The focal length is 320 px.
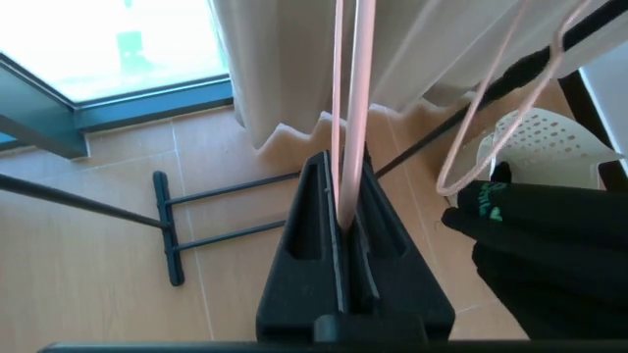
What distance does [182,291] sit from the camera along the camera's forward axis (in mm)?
1046

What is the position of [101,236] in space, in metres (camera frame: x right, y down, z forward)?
(-0.704, 0.201, 1.058)

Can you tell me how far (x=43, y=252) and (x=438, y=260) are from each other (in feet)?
4.386

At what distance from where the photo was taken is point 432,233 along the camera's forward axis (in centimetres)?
117.3

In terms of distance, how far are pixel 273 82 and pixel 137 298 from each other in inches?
32.03

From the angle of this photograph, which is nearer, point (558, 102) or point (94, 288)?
point (94, 288)

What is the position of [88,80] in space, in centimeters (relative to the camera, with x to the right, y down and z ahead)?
(-71.2, -30.6, 100.7)

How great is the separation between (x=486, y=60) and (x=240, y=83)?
75.1cm

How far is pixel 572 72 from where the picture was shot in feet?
4.282

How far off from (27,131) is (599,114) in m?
1.930

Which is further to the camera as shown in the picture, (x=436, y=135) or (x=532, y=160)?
(x=532, y=160)

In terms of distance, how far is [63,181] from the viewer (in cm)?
108.2

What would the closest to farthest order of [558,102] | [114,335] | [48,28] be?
[48,28], [114,335], [558,102]

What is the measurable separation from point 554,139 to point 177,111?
124.8cm

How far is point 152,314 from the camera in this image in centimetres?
102.1

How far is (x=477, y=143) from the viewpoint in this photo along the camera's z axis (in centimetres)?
102.2

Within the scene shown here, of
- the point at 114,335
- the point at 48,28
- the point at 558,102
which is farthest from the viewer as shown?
the point at 558,102

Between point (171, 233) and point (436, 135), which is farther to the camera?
point (171, 233)

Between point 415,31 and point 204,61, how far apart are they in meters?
0.705

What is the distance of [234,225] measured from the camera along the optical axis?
110.8cm

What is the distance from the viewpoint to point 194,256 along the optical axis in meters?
1.075

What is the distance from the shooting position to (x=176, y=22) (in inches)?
34.36

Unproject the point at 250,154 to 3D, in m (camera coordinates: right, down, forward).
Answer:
(-0.226, -0.082, 1.175)
